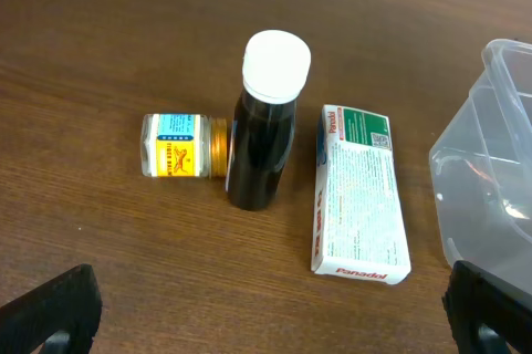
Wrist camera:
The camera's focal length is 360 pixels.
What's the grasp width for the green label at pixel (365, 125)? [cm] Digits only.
3.4
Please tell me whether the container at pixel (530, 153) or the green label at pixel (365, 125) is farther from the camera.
green label
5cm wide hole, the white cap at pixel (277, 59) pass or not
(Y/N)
Y.
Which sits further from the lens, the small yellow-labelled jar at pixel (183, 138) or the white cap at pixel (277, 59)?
small yellow-labelled jar
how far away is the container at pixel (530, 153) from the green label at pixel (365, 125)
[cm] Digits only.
10.7
